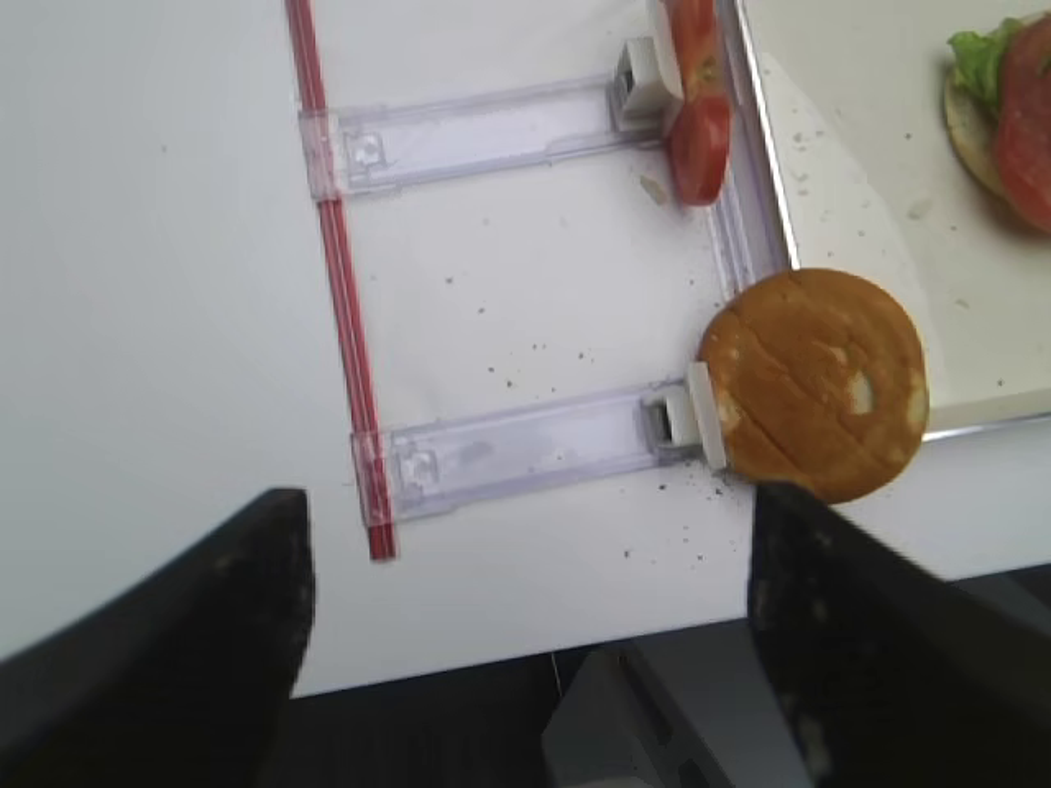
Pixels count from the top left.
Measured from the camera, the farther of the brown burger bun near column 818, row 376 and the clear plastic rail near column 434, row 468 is the clear plastic rail.
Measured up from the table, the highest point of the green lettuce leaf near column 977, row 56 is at 1 in.
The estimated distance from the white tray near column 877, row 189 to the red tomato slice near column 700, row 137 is 4 in.
